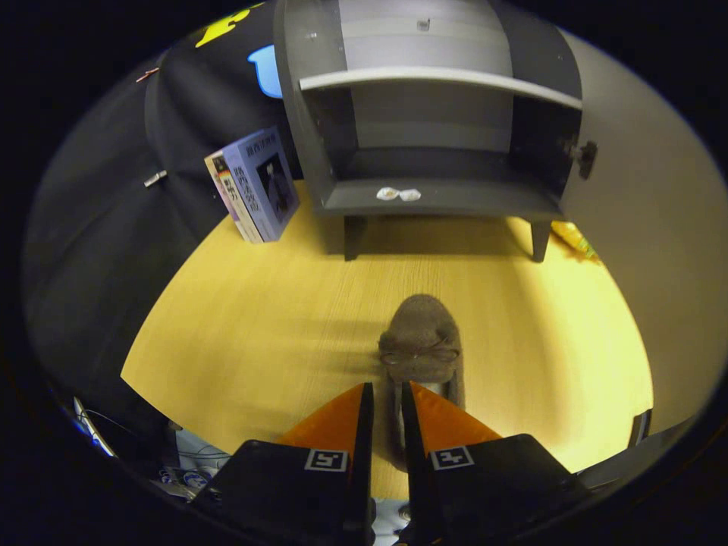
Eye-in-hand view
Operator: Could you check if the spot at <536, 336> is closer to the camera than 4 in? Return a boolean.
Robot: False
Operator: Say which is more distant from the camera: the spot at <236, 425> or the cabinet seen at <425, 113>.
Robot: The cabinet seen at <425, 113>
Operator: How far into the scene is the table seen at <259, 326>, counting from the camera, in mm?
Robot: Approximately 344 mm
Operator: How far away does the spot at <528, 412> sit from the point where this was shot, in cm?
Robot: Approximately 18.4 cm
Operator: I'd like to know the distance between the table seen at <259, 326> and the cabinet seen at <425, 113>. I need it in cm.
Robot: Approximately 56.2 cm
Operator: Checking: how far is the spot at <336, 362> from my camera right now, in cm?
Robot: Approximately 28.3 cm
